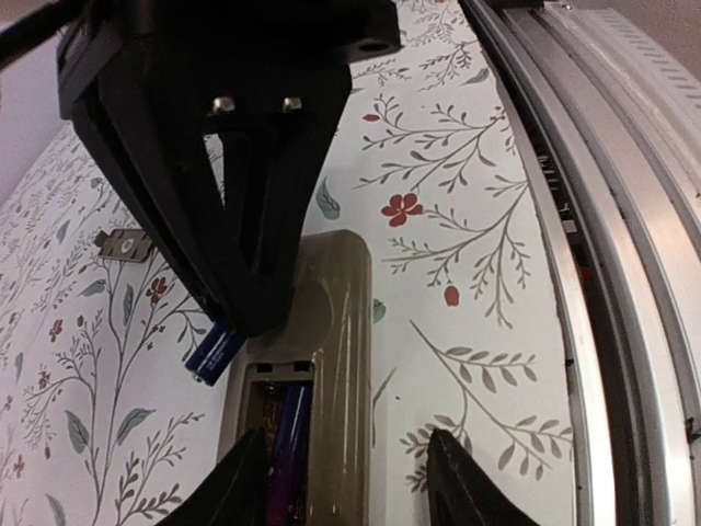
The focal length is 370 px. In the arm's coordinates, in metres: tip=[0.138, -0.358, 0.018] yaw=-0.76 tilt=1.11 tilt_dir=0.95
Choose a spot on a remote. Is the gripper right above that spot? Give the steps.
Remote: pixel (340, 329)
Going straight down, the gripper lands at: (348, 447)
Gap right in the image ≈ -0.001 m
Gap up in the image ≈ 0.035 m
Image right, in the arm's axes = (cos(yaw), sin(yaw)) = (cos(-0.76), sin(-0.76)) = (0.725, -0.689)
Image up, in the arm's axes = (-sin(yaw), cos(yaw)) = (0.689, 0.725)
Move = gap right · image right + gap up · image up = -0.001 · (0.725, -0.689) + 0.035 · (0.689, 0.725) = (0.023, 0.026) m
Goal = tip + move = (0.138, -0.358) + (0.023, 0.026) = (0.161, -0.332) m
Length of the move = √(0.023² + 0.026²) = 0.035 m
Lined up (within 0.02 m)? 0.035 ≥ 0.02, so no
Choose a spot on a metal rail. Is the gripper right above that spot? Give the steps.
Metal rail: pixel (613, 274)
Going straight down, the gripper lands at: (348, 447)
Gap right in the image ≈ 0.099 m
Gap up in the image ≈ 0.050 m
Image right, in the arm's axes = (cos(yaw), sin(yaw)) = (cos(-0.76), sin(-0.76)) = (0.725, -0.689)
Image up, in the arm's axes = (-sin(yaw), cos(yaw)) = (0.689, 0.725)
Move = gap right · image right + gap up · image up = 0.099 · (0.725, -0.689) + 0.050 · (0.689, 0.725) = (0.106, -0.032) m
Goal = tip + move = (0.138, -0.358) + (0.106, -0.032) = (0.244, -0.390) m
Length of the move = √(0.106² + (-0.032)²) = 0.111 m
Lined up (within 0.02 m)? 0.111 ≥ 0.02, so no
